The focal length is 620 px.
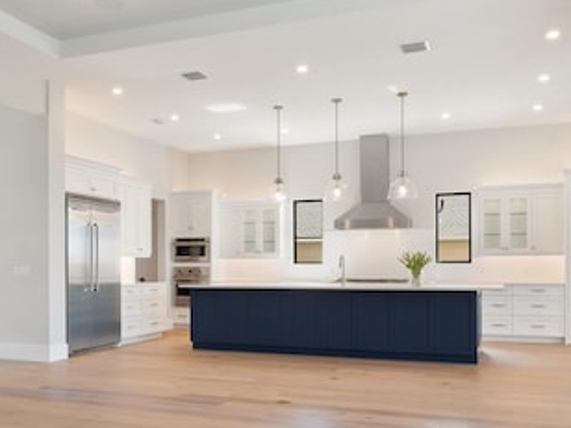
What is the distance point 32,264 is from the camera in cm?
679

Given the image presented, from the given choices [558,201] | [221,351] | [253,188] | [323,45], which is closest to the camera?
[323,45]

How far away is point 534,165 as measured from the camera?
380 inches

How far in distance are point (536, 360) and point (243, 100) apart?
465cm

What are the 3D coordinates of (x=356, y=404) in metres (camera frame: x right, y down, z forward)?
(0.54, 1.46, 4.62)

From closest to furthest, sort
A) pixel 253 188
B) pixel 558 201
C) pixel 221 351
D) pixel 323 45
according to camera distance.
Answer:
pixel 323 45 < pixel 221 351 < pixel 558 201 < pixel 253 188

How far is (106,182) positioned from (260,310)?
2682 millimetres

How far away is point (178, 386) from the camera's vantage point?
17.4 ft

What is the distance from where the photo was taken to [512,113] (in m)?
9.02

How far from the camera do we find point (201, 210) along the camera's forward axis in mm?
10525

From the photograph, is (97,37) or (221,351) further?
(221,351)

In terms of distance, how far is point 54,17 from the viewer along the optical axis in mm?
5770

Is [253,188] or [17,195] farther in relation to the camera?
[253,188]

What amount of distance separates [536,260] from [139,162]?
6294 millimetres

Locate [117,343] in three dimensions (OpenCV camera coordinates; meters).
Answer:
(-2.28, 1.76, 8.06)

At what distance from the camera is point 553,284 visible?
29.1ft

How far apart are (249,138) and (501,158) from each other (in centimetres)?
387

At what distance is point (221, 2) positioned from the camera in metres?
5.55

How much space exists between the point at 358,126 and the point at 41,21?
16.6ft

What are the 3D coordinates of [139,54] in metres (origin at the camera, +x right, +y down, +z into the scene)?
(-1.44, -1.54, 6.18)

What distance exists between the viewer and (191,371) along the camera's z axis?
6.13m

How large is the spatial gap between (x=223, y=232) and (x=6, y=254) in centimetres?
435

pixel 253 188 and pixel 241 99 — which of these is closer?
pixel 241 99
